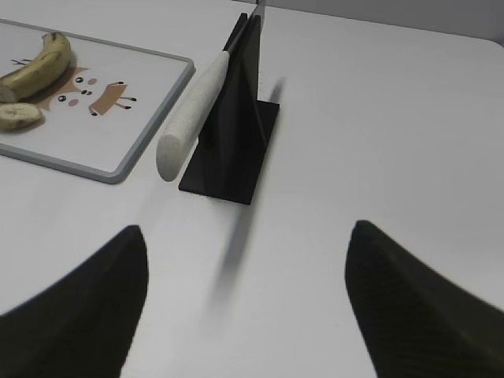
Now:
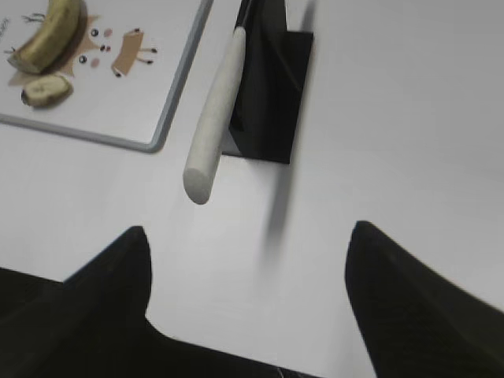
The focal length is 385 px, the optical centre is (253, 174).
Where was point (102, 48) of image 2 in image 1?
[84, 92]
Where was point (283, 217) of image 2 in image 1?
[240, 251]
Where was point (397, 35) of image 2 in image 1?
[352, 114]
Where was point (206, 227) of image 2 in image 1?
[158, 255]
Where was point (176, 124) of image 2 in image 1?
[143, 160]
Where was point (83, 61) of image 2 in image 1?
[61, 99]
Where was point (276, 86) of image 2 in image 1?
[247, 130]
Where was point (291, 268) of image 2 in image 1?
[245, 302]
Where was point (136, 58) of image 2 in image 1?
[115, 103]
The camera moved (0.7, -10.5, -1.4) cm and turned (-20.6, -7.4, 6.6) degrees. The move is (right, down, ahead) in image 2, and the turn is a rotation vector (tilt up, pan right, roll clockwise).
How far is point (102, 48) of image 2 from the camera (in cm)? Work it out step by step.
In image 1: (84, 92)
Lens distortion: small
Without the rotation = (84, 92) rotated by (20.6, 7.4, -6.6) degrees = (104, -42)
Parallax in y = -42 - 48 = -90 px
Pixels from centre = -42 - 174 = -216 px
Depth = (focal length * move down - pixels from centre * move ahead) / parallax = (385 * (-10.5) - (-216) * (-1.4)) / (-90) = (-4042.5 - 302.4) / (-90) = -4344.9 / (-90) = 48.3 cm
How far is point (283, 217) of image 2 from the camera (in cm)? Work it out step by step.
In image 1: (240, 251)
Lens distortion: small
Without the rotation = (240, 251) rotated by (20.6, 7.4, -6.6) degrees = (291, 109)
Parallax in y = 109 - 217 = -108 px
Pixels from centre = 109 - 174 = -65 px
Depth = (focal length * move down - pixels from centre * move ahead) / parallax = (385 * (-10.5) - (-65) * (-1.4)) / (-108) = (-4042.5 - 91) / (-108) = -4133.5 / (-108) = 38.3 cm
